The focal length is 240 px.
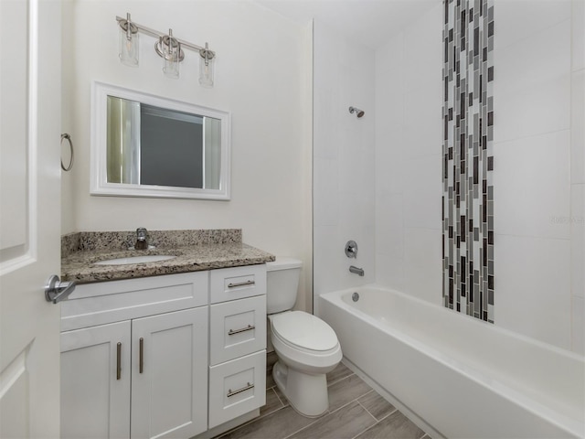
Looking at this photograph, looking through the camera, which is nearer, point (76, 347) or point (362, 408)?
point (76, 347)

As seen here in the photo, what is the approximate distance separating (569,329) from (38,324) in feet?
7.05

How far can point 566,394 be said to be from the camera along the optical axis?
1221 mm

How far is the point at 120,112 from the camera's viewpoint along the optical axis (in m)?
1.42

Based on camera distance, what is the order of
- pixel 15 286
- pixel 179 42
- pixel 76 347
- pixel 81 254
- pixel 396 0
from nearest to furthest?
pixel 15 286 < pixel 76 347 < pixel 81 254 < pixel 179 42 < pixel 396 0

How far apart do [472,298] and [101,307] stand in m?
2.10

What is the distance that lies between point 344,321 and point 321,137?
145cm

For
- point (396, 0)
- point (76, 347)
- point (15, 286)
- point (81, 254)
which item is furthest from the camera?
point (396, 0)

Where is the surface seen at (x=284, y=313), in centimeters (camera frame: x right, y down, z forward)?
(-5, 64, 167)

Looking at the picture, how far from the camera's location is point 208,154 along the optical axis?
1.68 metres

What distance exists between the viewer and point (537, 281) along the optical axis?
4.54 feet

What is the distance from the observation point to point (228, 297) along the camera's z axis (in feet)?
3.92

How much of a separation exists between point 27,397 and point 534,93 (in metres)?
2.34

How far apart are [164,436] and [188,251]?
85cm

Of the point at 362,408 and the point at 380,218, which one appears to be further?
the point at 380,218

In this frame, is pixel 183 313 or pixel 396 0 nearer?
pixel 183 313

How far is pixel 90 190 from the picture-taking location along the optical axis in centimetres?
134

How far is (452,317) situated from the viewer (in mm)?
1737

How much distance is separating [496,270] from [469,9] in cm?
174

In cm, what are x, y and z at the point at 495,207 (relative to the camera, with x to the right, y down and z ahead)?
(128, -8, 154)

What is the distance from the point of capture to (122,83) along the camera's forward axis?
1432 mm

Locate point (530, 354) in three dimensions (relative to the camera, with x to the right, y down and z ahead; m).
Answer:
(1.34, 0.76, 1.37)

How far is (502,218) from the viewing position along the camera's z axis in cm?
151
